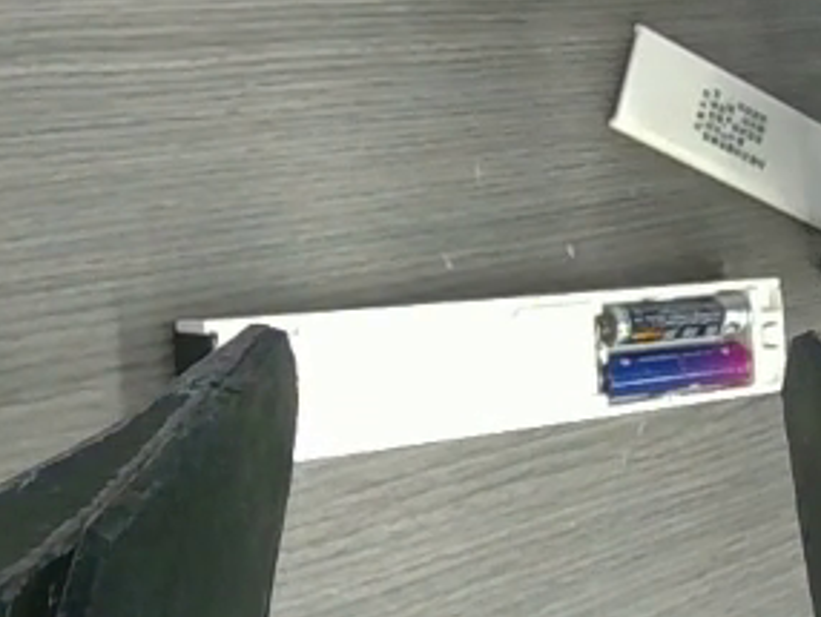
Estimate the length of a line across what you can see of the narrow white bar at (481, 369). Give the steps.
Physical size ≈ 2.9 cm
Edges: (476, 300), (486, 435)
Size in pixels = √((486 - 476)² + (435 - 300)²) = 135 px
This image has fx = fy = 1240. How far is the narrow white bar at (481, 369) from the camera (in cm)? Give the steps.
Distance = focal length · physical size / size in pixels = 1240 · 2.9 / 135 = 26.6 cm
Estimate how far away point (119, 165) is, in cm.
25.0
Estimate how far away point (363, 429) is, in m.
0.252
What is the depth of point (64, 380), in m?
0.242
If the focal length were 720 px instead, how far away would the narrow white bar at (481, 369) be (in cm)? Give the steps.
Distance = focal length · physical size / size in pixels = 720 · 2.9 / 135 = 15.5 cm
